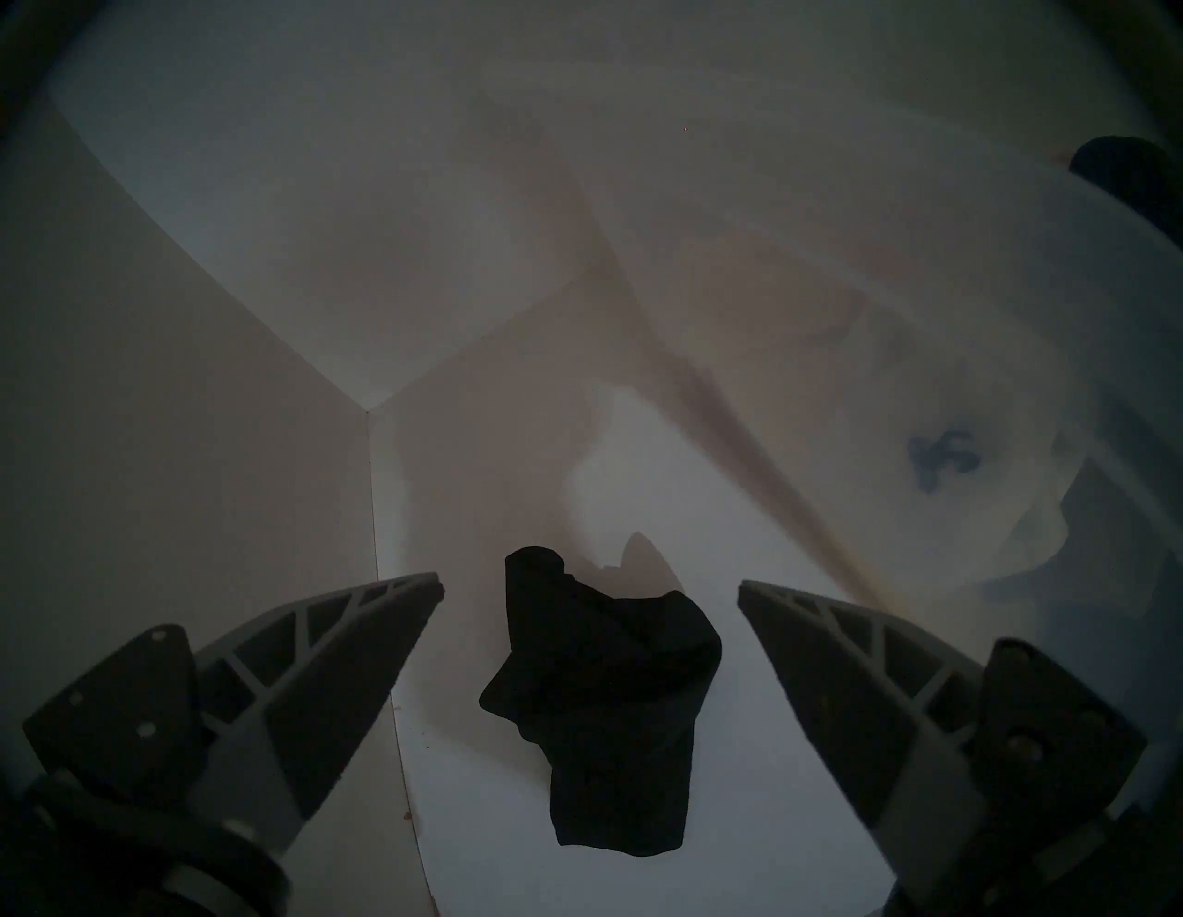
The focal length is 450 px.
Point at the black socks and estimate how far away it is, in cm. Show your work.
Pixel: (602, 691)
Edge pixels: (563, 844), (615, 598)
Size in the image = sqrt((615 - 563)^2 + (844 - 598)^2) = 251 px
Physical size ≈ 12.9 cm
Distance from the camera = focal length * physical size / size in the image = 450 * 12.9 / 251 = 23.1 cm
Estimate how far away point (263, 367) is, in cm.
34.4
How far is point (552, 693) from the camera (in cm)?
22.3
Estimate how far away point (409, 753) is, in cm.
26.8
